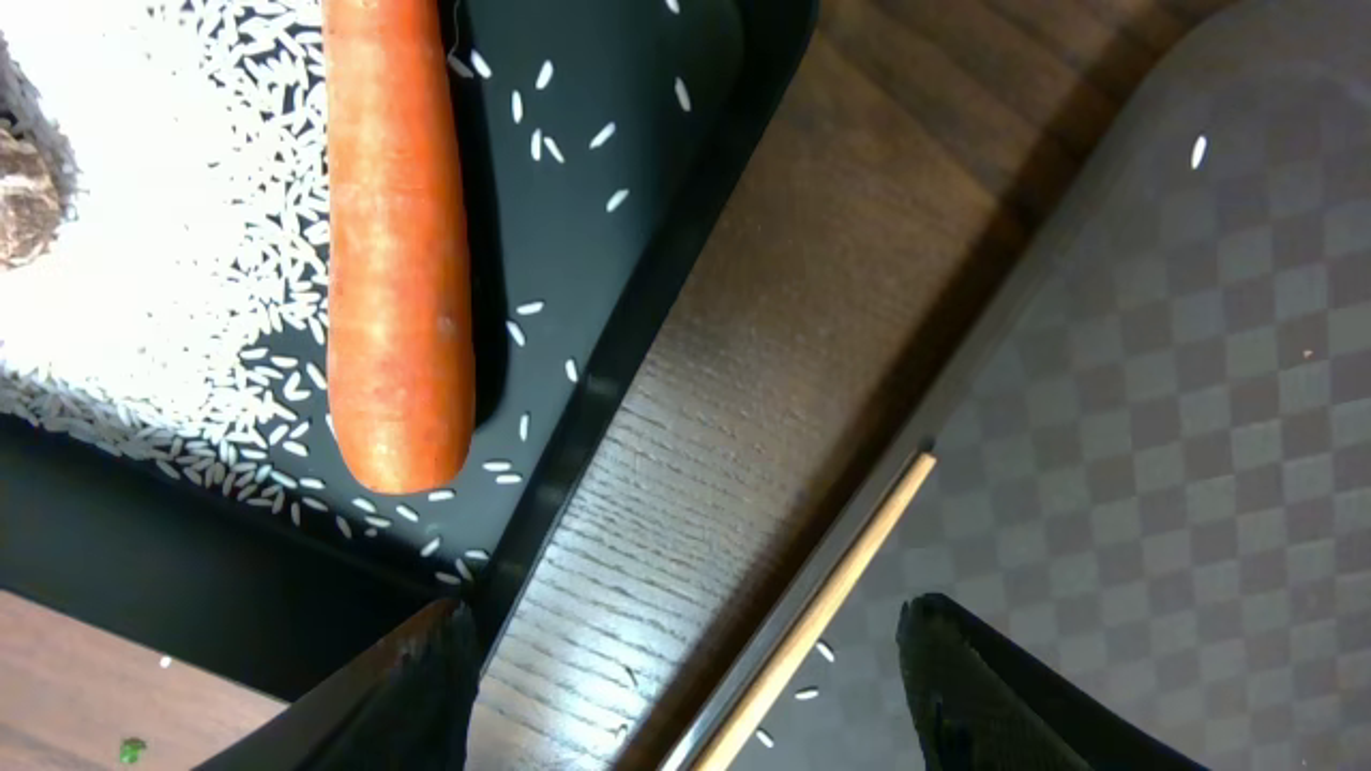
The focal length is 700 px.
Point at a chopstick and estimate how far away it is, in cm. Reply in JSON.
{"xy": [787, 656], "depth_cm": 18.9}
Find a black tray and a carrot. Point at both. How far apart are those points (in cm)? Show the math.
Black tray: pixel (260, 596), depth: about 16.3 cm
Carrot: pixel (401, 392), depth: about 14.2 cm
Offset in the image plane: about 6.4 cm
Depth offset = 16.3 - 14.2 = 2.1 cm
Straight-line distance = sqrt(offset in the image plane^2 + depth offset^2) = sqrt(6.4^2 + 2.1^2) = 6.7 cm
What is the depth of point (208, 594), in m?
0.158
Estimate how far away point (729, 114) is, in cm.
15.7
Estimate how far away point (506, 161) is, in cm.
15.9
